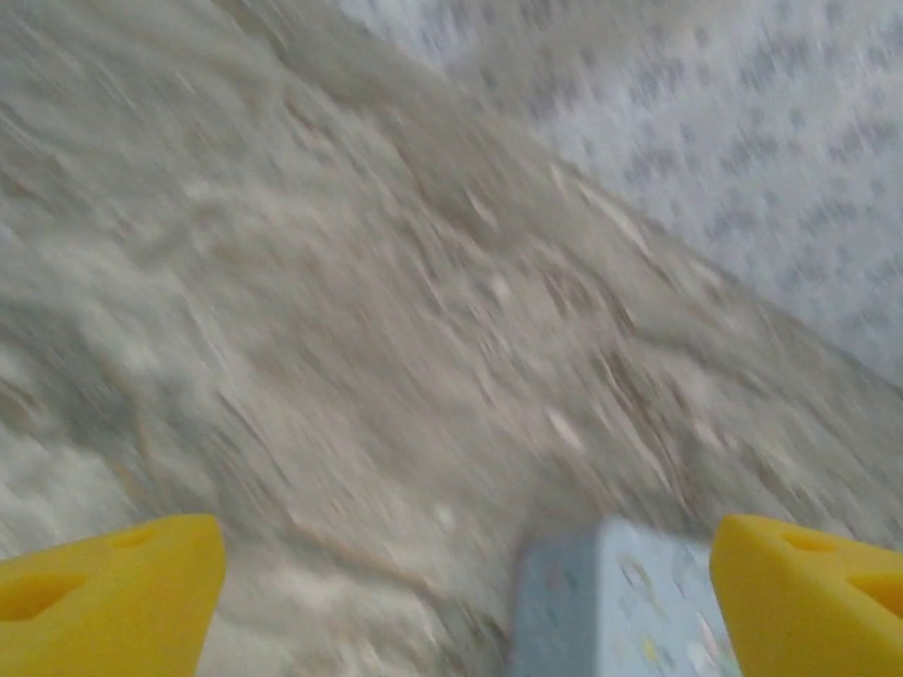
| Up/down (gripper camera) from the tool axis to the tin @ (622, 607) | down |
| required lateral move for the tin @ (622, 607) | right |
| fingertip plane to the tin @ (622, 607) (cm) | 11 |
